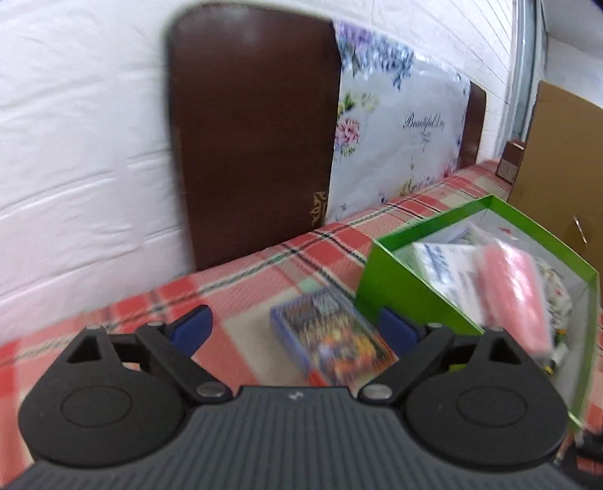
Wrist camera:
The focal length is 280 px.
(1) If I'm looking through this camera, how far away is the small colourful card box near (331, 339)? Say it as you would aloud.
Solution: Nineteen centimetres.
(2) Please report the distance between the lens and the white packet near (441, 264). Say it as you would aloud.
Solution: Twenty centimetres.
(3) Between point (454, 146) and point (257, 380), which is further from where the shot was taken?
Solution: Point (454, 146).
(4) I'd like the distance from the camera to the floral pillow near (400, 124). Say it as you would aloud.
Solution: Thirty-six centimetres.
